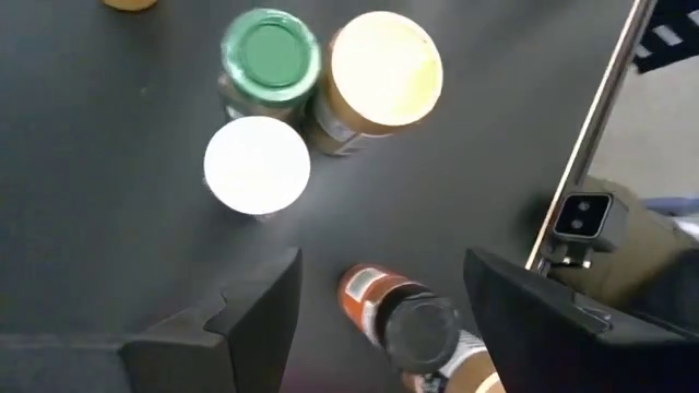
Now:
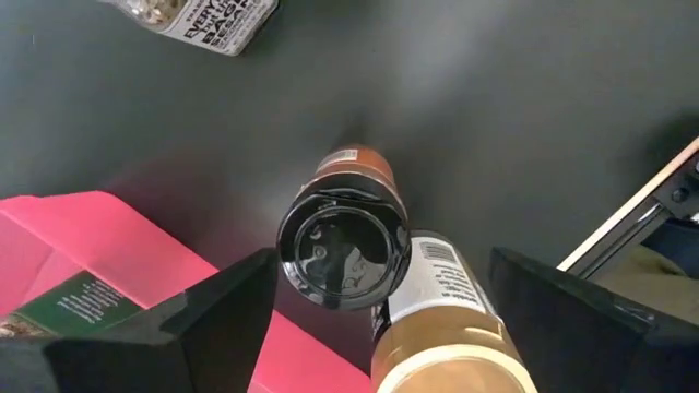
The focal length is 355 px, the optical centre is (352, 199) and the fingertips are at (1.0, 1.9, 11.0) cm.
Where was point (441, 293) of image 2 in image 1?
[468, 347]
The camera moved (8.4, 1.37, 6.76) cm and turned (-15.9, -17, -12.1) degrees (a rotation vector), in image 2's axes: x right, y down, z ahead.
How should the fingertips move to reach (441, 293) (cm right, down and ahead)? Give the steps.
In image 1: (468, 347)
Lens distortion: small
Without the rotation = (468, 347) rotated by (15.9, 17, 12.1) degrees = (556, 286)
Shift in x = 556 - 441 = 115 px
Pixels from centre = 556 - 352 = 204 px
Depth = (focal length · move right - pixels from centre · move ahead) / shift = (355 · 8.4 - 204 · 6.76) / 115 = (2982 - 1379.04) / 115 = 1602.96 / 115 = 13.9 cm
Right of the camera = (x - centre x) · depth / focal length = (441 - 352) · 13.9 / 355 = 3.5 cm
Down from the camera = (y - centre y) · depth / focal length = (293 - 199) · 13.9 / 355 = 3.7 cm
From the fingertips = (right, down, depth) - fingertips = (3.5, 3.7, 13.9) - (1.0, 1.9, 11.0) = (2.5, 1.8, 2.9) cm
Would closing now pinch that exact spot? no
